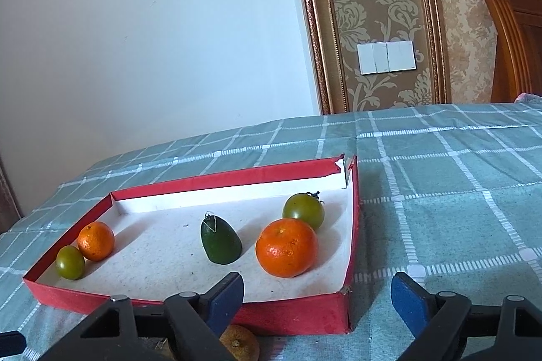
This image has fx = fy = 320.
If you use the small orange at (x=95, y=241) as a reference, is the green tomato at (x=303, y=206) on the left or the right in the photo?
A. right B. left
A

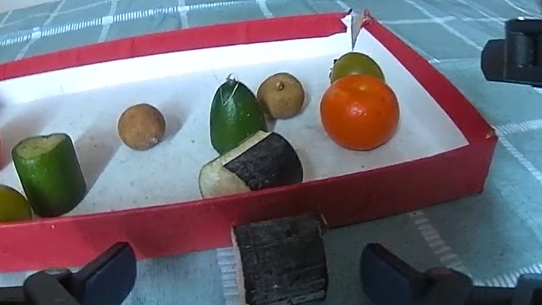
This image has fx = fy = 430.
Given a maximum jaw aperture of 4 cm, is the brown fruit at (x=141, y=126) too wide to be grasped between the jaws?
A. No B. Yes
A

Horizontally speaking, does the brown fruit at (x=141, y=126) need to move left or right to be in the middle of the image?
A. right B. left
A

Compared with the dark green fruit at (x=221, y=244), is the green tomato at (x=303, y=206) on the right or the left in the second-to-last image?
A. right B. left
A

